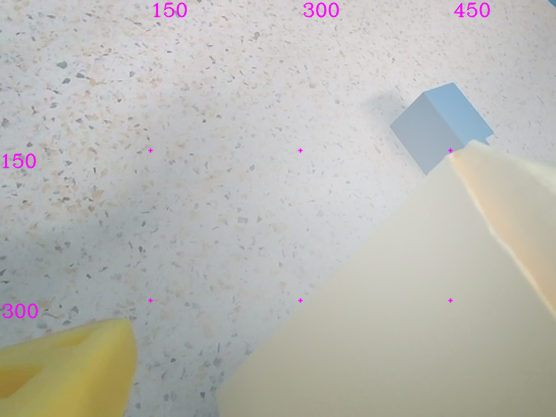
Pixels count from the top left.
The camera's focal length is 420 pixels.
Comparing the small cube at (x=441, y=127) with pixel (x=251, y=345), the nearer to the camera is pixel (x=251, y=345).
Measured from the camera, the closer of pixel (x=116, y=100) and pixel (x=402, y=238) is pixel (x=402, y=238).
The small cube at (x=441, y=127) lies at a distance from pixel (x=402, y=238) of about 17 centimetres.
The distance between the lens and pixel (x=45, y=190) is 16 centimetres.
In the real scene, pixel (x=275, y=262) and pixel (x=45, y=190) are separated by 9 centimetres, point to point.
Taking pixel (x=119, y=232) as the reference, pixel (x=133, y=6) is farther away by 5 centimetres.
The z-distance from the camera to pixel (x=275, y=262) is 18 centimetres.
